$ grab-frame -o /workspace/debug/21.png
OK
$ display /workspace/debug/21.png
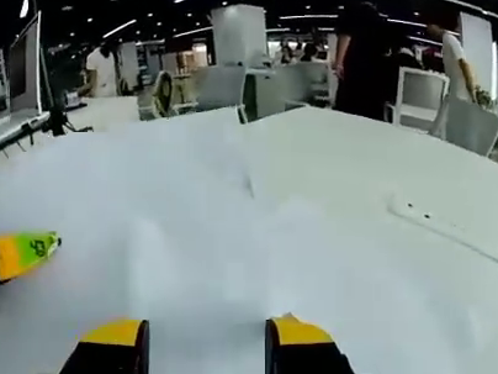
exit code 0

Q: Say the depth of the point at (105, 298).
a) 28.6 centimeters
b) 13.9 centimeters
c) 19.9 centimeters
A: c
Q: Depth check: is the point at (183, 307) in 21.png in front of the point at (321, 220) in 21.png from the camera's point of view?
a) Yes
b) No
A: a
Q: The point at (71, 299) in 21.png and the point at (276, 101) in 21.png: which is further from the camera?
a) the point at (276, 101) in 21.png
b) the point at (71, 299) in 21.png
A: a
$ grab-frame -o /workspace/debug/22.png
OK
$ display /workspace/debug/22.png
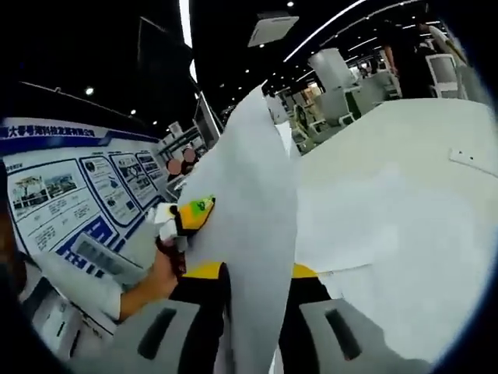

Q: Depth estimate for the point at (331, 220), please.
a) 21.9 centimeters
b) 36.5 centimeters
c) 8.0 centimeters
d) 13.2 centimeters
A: a
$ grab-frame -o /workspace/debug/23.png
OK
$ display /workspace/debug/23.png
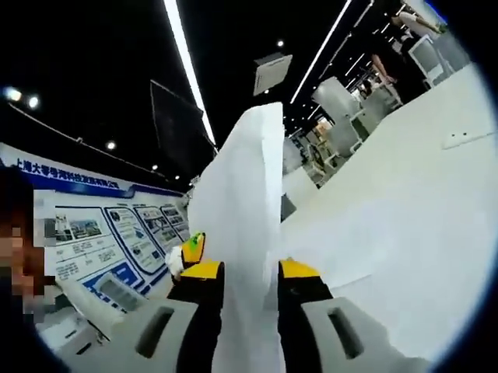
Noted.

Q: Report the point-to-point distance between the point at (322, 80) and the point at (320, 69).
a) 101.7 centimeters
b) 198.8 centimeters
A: a
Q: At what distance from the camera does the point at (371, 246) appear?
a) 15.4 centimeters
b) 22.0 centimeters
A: a
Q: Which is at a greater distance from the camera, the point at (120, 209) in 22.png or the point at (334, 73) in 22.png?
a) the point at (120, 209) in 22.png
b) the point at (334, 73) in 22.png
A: b
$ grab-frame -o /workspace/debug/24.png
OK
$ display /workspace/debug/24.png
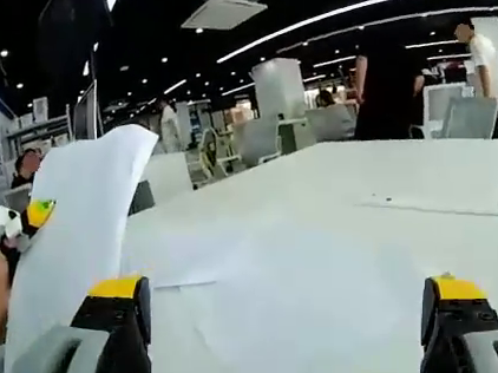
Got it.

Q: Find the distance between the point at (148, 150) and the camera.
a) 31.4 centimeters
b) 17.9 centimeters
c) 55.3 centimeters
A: a
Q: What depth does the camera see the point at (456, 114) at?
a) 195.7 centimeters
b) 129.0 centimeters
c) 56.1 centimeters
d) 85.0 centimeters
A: d
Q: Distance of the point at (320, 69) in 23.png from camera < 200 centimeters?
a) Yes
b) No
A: b
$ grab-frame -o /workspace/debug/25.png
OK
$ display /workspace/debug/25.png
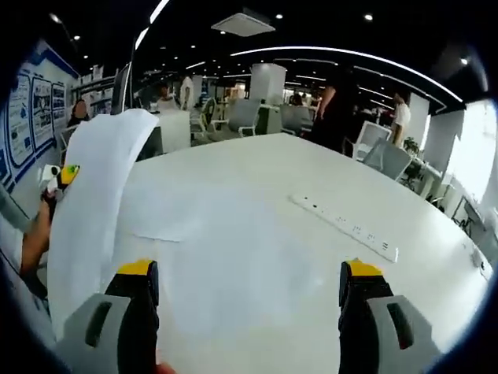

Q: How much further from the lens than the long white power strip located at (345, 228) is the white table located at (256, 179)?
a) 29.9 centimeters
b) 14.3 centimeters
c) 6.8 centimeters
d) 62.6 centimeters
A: b
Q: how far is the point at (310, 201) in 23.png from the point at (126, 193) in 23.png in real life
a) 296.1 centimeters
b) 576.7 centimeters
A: a
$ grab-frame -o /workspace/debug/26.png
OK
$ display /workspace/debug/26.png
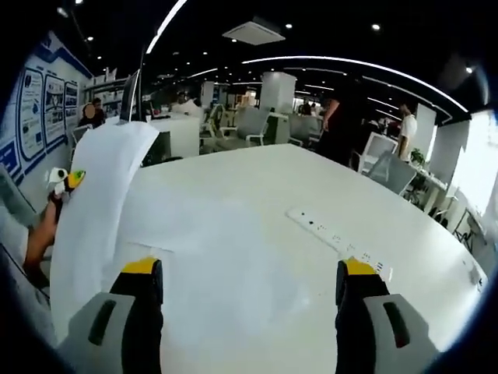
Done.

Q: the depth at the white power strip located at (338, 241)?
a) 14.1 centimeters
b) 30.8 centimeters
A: b
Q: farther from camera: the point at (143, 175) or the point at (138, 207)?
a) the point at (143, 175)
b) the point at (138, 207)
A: a
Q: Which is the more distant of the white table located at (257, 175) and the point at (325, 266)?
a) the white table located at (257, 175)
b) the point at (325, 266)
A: a
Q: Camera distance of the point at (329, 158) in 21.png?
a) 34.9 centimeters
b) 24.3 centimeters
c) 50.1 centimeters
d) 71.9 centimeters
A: c
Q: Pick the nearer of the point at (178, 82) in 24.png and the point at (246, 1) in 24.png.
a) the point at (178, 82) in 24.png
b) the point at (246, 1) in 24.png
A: b
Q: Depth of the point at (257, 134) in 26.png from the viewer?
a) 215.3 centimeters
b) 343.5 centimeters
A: a
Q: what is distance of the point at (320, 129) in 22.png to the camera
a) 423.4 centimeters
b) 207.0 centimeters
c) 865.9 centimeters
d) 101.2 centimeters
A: b
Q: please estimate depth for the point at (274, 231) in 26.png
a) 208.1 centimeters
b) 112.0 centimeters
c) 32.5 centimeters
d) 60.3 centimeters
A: c
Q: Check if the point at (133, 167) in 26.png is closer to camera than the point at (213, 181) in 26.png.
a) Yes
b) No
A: a
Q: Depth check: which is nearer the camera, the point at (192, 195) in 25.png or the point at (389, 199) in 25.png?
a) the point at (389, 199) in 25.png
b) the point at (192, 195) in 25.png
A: b
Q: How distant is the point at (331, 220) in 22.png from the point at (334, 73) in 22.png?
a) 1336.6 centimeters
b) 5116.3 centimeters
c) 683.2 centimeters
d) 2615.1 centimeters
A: c
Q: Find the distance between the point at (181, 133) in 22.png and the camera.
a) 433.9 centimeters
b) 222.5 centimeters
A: a
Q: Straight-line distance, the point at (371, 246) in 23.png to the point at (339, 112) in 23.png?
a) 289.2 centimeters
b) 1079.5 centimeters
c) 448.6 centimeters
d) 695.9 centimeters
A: d
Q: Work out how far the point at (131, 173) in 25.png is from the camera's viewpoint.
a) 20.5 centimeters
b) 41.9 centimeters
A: b
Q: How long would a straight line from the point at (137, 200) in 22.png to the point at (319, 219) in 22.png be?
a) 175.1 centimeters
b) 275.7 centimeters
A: b
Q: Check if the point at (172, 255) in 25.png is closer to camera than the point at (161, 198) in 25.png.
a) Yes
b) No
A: a
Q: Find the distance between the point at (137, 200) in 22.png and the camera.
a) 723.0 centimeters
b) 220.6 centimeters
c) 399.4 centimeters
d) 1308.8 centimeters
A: b
